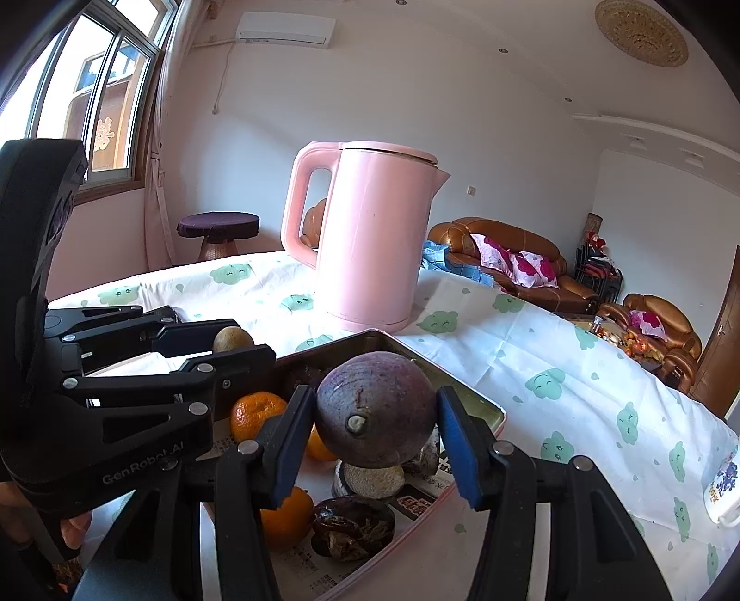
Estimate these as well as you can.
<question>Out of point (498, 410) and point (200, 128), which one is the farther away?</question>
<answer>Point (200, 128) is farther.</answer>
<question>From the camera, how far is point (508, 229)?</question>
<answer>Point (508, 229) sits about 2.70 m away.</answer>
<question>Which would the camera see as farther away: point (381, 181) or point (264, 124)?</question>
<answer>Point (264, 124), it's more distant.</answer>
